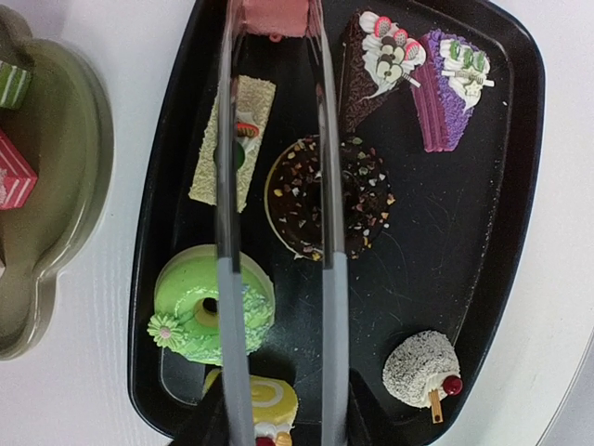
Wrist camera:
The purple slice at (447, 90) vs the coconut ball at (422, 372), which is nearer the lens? purple slice
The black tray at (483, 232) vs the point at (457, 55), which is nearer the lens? point at (457, 55)
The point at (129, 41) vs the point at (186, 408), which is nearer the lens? point at (129, 41)
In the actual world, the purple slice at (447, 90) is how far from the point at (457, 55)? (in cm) 2.3
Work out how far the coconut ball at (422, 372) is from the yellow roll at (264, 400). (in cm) 10.1
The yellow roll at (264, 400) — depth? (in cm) 17.1
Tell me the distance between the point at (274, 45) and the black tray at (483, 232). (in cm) 19.0
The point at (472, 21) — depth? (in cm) 17.6
